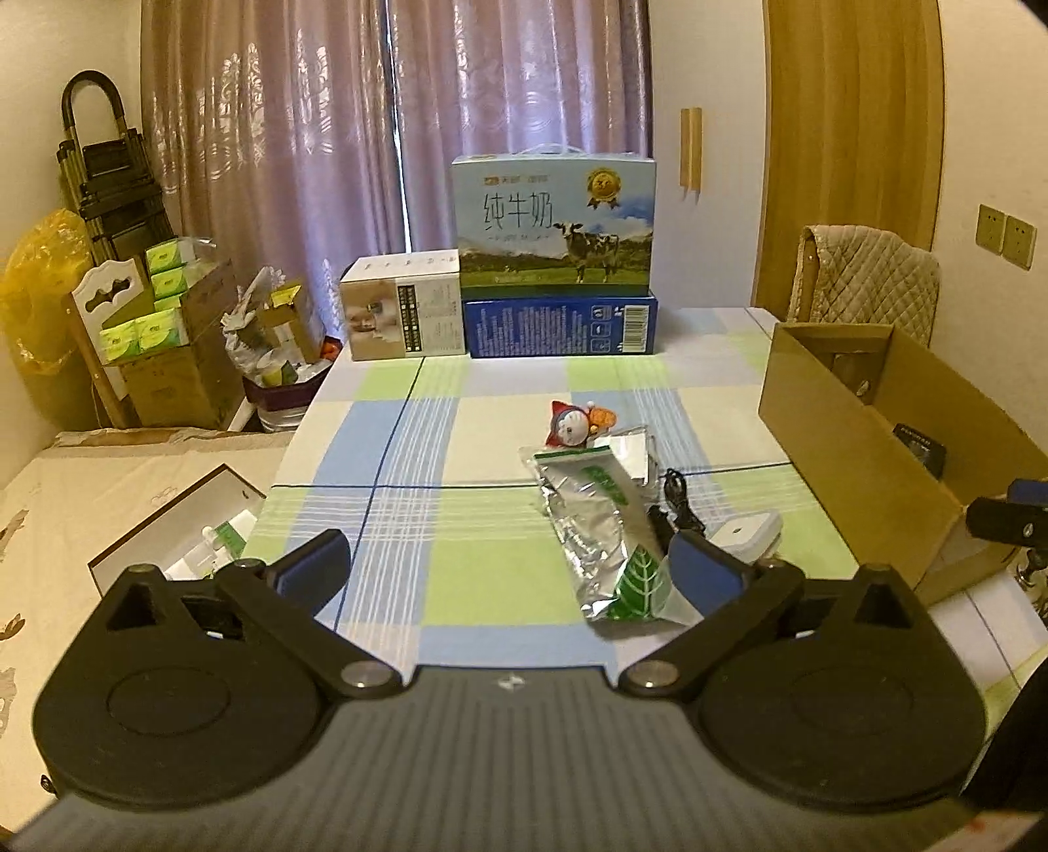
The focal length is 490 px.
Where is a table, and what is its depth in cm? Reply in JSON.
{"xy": [459, 459], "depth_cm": 54.1}
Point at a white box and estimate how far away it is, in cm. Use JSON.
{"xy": [403, 309], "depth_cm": 70.1}
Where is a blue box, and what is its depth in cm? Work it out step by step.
Position in the image: (561, 325)
Edge pixels: (464, 328), (655, 323)
Size in the image = sqrt((655 - 464)**2 + (328 - 323)**2) = 191 px
Real size ~ 28.5 cm
Distance = focal length * real size / size in the image = 490 * 28.5 / 191 = 73.1 cm
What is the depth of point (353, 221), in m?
1.579
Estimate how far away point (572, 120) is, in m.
1.390
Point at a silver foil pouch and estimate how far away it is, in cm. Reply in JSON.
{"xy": [600, 518], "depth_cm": 39.3}
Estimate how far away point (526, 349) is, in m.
0.728
